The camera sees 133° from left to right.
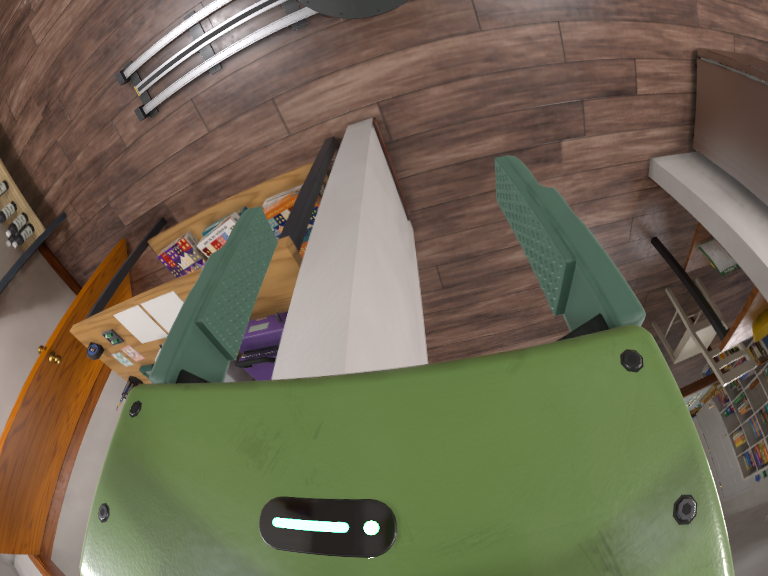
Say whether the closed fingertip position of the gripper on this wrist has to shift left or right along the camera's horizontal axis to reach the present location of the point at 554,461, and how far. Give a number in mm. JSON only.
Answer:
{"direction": "right", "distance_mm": 24}

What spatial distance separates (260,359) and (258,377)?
0.531ft

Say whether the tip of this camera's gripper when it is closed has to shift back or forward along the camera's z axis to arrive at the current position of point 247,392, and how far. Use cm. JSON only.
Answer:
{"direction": "back", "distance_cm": 8.8}

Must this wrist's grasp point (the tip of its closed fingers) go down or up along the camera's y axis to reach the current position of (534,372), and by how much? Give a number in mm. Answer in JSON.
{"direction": "down", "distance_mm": 51}

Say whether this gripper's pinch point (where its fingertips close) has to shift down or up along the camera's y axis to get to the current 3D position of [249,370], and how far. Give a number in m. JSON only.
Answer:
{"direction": "down", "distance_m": 0.262}

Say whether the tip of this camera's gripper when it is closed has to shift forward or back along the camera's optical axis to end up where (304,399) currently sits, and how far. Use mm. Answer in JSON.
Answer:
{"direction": "back", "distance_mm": 91}

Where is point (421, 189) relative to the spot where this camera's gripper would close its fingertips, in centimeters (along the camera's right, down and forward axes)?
(18.3, -43.6, 139.8)

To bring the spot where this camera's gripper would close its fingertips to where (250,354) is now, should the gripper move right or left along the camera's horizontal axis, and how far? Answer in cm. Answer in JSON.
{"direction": "left", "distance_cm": 35.4}

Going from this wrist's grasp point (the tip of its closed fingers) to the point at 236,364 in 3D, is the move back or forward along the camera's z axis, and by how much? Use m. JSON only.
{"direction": "forward", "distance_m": 0.601}

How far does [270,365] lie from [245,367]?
0.067m

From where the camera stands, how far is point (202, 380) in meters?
0.077

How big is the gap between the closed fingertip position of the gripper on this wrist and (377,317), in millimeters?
490

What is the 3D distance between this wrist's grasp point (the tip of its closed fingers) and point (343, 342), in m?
0.327

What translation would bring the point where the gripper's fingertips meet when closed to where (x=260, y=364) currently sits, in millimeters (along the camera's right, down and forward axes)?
(-319, 238, 664)

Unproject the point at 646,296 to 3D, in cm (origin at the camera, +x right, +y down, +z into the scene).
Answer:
(208.4, 6.8, 205.0)

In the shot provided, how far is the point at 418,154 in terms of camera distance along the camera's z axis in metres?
1.414

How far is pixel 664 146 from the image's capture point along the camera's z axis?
49.01 inches

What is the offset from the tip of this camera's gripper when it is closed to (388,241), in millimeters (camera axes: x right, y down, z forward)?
(15, -92, 784)

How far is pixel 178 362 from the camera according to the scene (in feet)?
0.267

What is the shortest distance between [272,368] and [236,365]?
0.104 m
